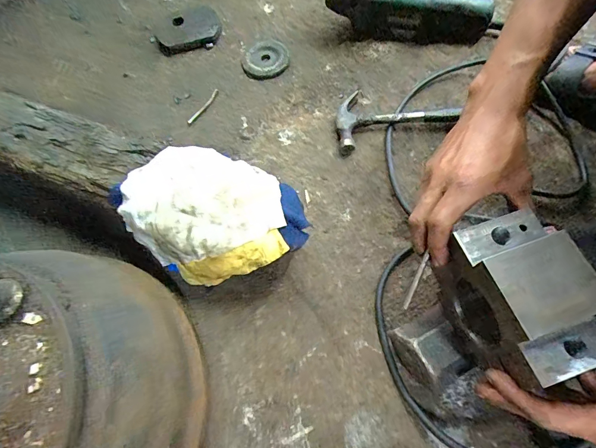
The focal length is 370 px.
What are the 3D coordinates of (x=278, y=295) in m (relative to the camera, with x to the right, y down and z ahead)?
(-0.025, 0.091, 0.466)

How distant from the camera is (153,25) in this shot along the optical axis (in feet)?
2.177

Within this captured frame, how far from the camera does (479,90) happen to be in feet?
1.121

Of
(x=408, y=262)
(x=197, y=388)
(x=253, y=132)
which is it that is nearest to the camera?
(x=197, y=388)

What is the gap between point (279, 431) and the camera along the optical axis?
404 millimetres

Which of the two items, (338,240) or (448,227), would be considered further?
(338,240)

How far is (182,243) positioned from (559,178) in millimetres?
507

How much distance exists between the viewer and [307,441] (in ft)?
1.309

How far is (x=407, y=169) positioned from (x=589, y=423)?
35.0 cm

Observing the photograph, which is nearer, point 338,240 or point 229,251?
point 229,251

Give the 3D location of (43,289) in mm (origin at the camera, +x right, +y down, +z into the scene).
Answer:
(-206, 53, 296)

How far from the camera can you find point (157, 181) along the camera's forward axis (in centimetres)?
41.1

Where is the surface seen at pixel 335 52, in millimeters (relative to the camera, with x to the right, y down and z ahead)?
(64, -295, 625)

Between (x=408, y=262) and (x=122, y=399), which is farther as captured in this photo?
(x=408, y=262)

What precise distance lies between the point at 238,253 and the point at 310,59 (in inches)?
15.67

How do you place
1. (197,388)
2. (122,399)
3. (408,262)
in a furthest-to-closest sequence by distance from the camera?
(408,262) → (197,388) → (122,399)

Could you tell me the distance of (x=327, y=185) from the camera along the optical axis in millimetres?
523

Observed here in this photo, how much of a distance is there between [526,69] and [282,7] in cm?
51.9

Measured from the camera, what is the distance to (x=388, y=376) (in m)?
0.423

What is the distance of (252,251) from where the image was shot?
1.255 feet

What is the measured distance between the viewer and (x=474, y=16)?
1.936 feet

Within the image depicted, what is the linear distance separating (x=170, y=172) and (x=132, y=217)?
0.065 metres

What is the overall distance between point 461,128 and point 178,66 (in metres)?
0.499
